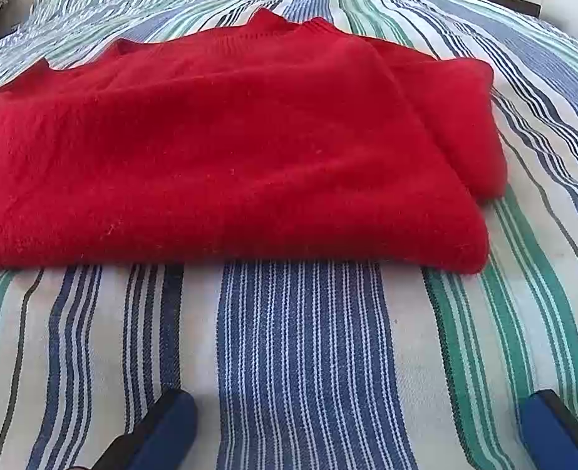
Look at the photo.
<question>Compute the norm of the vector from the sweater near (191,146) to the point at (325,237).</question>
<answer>6.3 centimetres</answer>
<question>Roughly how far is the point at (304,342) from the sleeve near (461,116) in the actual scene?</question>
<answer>13.2 centimetres</answer>
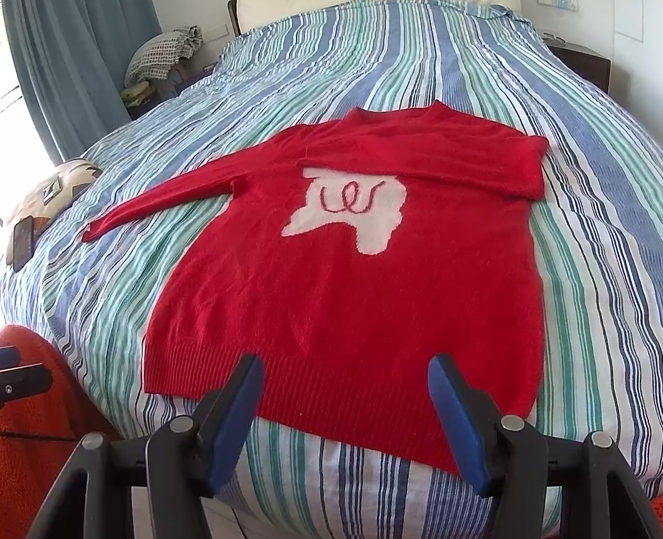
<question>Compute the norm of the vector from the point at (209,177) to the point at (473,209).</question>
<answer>37.1 centimetres</answer>
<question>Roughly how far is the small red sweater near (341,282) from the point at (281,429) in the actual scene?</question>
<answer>12.0 centimetres</answer>
